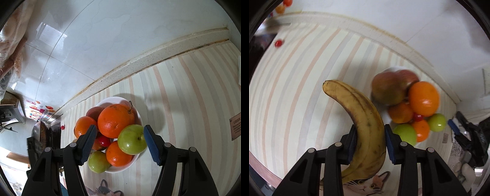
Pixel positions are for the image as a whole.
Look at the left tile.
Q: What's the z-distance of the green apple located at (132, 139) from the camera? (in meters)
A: 0.134 m.
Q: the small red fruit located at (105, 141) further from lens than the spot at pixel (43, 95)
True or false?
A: False.
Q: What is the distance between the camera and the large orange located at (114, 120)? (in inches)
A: 6.9 in.
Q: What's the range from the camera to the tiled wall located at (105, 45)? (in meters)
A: 0.199 m.
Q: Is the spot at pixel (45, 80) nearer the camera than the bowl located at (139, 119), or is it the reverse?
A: The bowl located at (139, 119).
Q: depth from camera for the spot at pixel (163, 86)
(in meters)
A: 0.212 m.
